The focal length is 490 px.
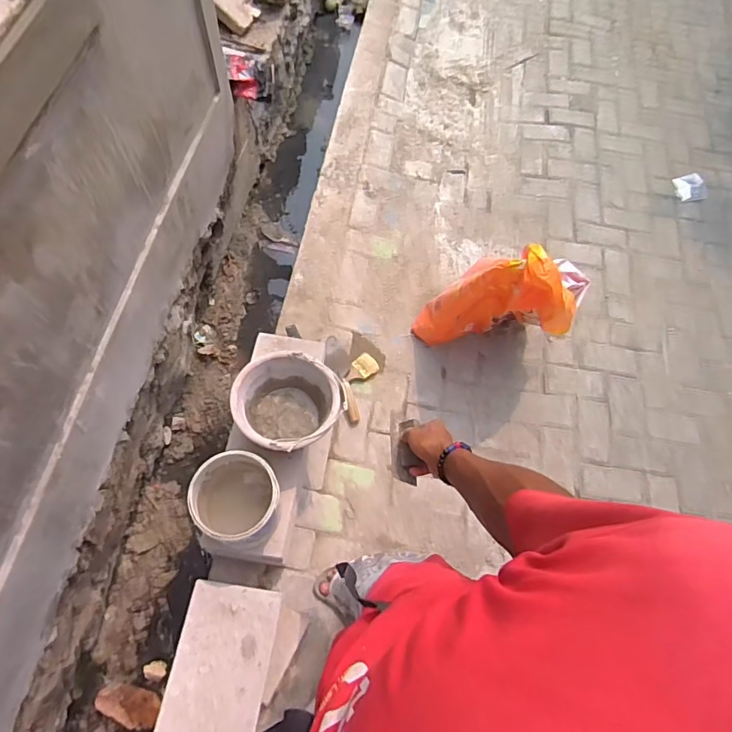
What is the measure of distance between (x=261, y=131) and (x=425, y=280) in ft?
3.16

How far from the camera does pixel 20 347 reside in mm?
875

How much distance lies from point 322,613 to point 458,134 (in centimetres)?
171.4

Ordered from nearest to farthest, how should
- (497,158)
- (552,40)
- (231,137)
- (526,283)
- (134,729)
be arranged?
(526,283)
(134,729)
(231,137)
(497,158)
(552,40)

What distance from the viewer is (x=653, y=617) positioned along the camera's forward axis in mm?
191

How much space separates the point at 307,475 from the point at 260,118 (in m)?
1.41

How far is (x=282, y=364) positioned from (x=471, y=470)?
69.7cm

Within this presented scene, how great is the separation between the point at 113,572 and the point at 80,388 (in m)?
0.67

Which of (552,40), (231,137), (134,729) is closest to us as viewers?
(134,729)

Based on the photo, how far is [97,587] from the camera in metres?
1.28

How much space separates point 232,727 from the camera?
0.96 metres

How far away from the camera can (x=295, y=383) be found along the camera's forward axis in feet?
4.03

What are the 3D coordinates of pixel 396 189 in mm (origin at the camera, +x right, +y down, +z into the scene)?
(110, -638, 1753)

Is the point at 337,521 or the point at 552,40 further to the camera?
the point at 552,40

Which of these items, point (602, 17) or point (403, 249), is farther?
point (602, 17)

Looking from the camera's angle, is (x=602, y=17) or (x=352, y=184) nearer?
(x=352, y=184)

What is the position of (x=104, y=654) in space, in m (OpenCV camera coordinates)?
(-0.725, 0.802, 1.349)

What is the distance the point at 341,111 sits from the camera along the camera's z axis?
71.95 inches

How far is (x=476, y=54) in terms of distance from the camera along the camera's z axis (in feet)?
6.60

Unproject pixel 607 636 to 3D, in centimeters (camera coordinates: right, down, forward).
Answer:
(9.8, 10.9, 19.7)

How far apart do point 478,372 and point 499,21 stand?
64.40 inches

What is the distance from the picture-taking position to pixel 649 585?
0.20 m

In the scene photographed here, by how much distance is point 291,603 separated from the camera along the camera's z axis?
1.20m
